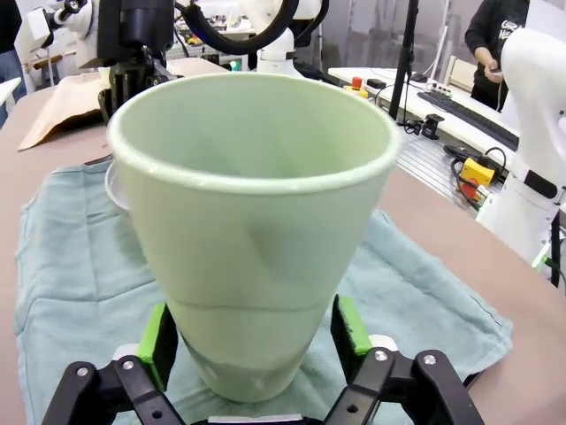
the point at (26, 305) z-depth = 19.9 cm.
the point at (425, 18) vs the point at (506, 240) nearer camera = The point at (506, 240).
the point at (539, 125) depth (from camera) = 32.5 cm.
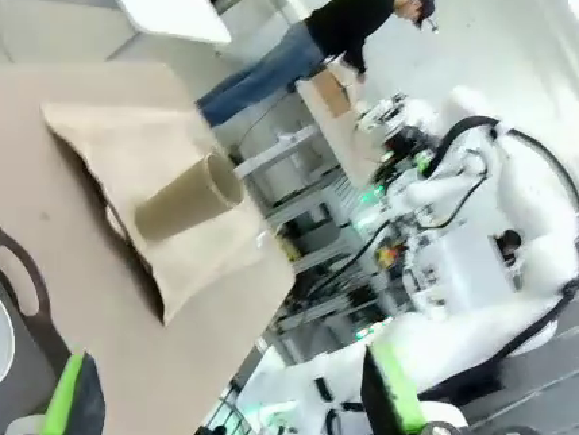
the point at (381, 291) z-depth = 249.8 cm.
the point at (23, 52) vs the point at (19, 66) nearer camera = The point at (19, 66).
the point at (181, 87) depth (from camera) = 107.9 cm.
